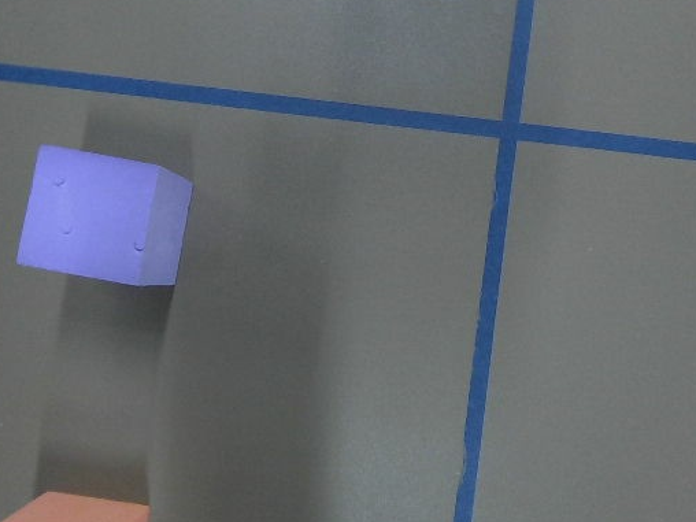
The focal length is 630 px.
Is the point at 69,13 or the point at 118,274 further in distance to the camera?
the point at 69,13

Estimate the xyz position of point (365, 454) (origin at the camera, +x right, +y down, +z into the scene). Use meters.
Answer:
(0.010, 0.112, 0.367)

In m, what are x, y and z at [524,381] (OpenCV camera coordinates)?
(0.102, 0.070, 0.365)

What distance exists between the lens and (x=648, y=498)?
36.1cm

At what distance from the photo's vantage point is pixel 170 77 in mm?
375

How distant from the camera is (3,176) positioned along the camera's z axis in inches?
14.83

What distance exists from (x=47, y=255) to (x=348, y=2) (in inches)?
8.69

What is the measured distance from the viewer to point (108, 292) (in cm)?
37.3

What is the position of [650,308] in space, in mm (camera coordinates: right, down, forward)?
(175, 28, 364)

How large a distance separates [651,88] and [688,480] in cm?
22.7

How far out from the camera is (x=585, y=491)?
362 millimetres

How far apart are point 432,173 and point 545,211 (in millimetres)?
70

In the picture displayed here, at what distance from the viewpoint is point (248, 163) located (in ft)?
1.22

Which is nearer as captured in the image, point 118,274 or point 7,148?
point 118,274

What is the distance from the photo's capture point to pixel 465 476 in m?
0.36

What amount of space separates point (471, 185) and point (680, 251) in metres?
0.13

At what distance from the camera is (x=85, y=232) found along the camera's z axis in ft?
1.02

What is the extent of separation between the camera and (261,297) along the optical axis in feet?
1.22

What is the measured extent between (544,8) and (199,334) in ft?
0.92

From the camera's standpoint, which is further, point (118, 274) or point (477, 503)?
point (477, 503)

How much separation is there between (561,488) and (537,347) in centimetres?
8.1
